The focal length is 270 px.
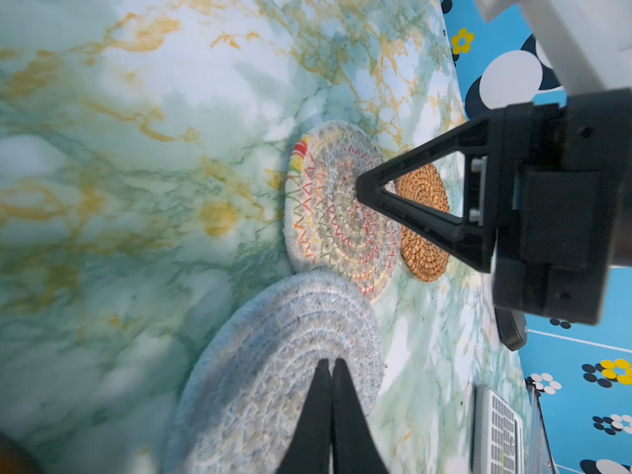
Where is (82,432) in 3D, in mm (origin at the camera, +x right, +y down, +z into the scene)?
(-61, 48, 75)

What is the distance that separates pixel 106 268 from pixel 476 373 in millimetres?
365

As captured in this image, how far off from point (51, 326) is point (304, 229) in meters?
0.089

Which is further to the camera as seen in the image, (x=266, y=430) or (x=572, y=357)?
(x=572, y=357)

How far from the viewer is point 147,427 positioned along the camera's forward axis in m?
0.085

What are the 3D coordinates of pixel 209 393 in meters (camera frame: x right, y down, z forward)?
(-0.036, 0.049, 0.094)

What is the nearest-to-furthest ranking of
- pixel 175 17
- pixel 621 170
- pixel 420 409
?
pixel 621 170 → pixel 175 17 → pixel 420 409

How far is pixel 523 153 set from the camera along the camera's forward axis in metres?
0.093

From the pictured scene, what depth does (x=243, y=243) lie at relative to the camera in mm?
112

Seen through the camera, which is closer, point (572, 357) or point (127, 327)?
point (127, 327)

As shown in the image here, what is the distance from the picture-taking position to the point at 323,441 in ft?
0.209

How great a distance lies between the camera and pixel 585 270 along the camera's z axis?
0.075 meters

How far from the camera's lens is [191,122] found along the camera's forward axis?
0.101m

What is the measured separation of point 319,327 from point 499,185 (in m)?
0.098

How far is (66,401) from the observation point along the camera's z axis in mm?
73

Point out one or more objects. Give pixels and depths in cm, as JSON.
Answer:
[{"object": "grey woven coaster", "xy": [263, 369], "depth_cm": 10.9}]

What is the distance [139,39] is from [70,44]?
0.79 inches

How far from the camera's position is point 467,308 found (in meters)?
0.310
